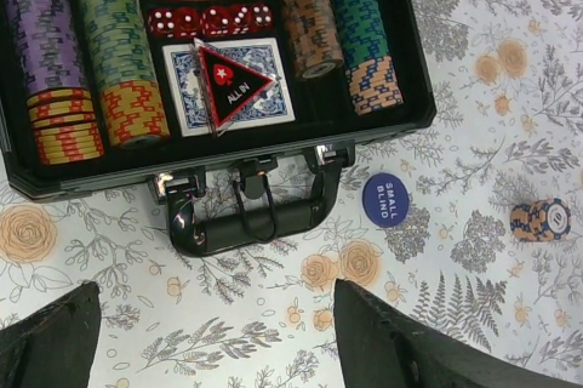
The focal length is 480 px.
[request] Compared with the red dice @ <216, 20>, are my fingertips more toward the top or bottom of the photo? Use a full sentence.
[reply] The fingertips are nearer the bottom of the photo than the red dice @ <216, 20>.
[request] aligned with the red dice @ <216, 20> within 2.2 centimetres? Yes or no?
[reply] No
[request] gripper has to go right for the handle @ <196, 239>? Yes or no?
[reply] No
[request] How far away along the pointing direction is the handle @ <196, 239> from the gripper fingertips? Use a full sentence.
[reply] In the gripper's forward direction, the gap from the tips to the handle @ <196, 239> measures 5.1 inches.
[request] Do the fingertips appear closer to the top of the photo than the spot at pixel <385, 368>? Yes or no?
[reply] Yes.
